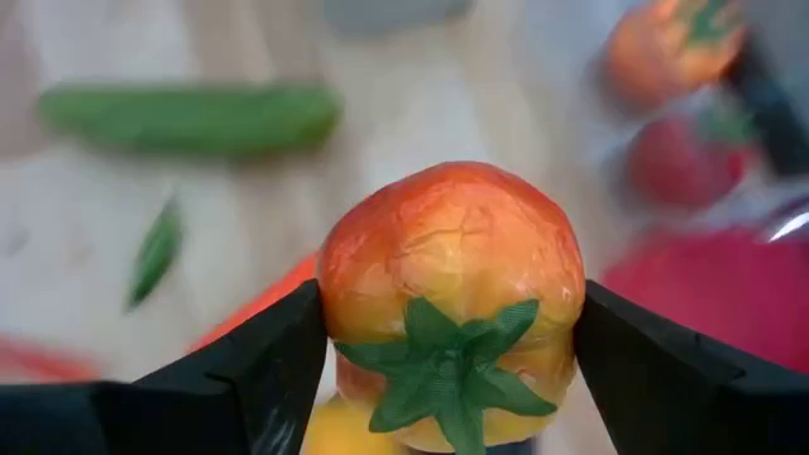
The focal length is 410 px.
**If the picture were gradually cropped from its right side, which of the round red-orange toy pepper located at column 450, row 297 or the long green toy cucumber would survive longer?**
the long green toy cucumber

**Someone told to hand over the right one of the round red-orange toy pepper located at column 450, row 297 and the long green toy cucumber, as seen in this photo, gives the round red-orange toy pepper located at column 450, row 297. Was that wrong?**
no

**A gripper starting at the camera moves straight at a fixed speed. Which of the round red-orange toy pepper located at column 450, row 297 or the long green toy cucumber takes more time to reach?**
the long green toy cucumber

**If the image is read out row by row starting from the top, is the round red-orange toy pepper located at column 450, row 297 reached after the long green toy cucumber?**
yes

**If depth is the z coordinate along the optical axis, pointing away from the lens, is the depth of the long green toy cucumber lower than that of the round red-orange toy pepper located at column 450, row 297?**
no

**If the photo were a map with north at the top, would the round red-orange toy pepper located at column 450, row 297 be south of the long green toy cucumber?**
yes

